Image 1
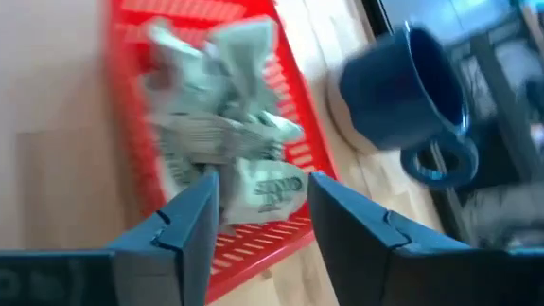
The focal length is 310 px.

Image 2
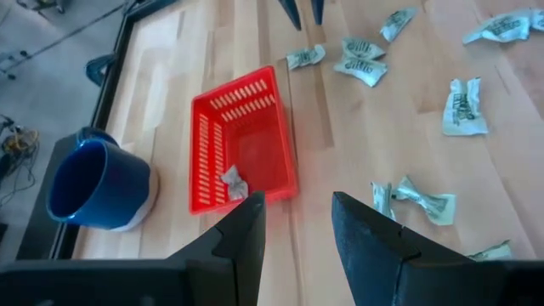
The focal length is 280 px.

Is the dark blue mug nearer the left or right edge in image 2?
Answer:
left
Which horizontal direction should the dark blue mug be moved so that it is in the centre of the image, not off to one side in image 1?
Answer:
left
